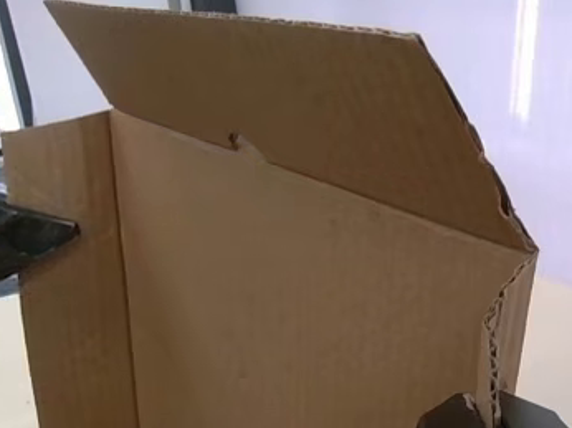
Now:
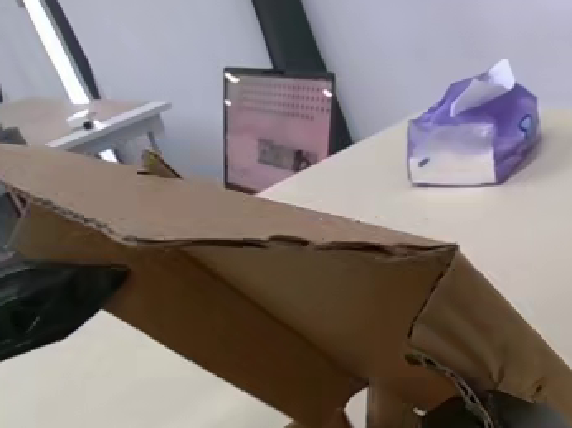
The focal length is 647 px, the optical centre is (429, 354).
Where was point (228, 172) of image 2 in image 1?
hidden
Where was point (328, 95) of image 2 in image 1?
hidden
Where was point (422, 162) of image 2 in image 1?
hidden
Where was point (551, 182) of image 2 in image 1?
hidden
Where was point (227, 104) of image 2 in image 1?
hidden
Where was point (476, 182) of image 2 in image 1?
hidden
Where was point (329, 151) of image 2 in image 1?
hidden
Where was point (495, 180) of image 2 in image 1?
hidden
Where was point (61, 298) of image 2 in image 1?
moved
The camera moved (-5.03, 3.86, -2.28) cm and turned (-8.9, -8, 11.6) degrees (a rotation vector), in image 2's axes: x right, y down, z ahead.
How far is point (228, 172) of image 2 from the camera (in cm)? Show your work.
Match in image 1: hidden, so can't triangulate
Depth ≈ 115.1 cm
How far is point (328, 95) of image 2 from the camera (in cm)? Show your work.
Match in image 1: hidden, so can't triangulate
Depth ≈ 90.9 cm
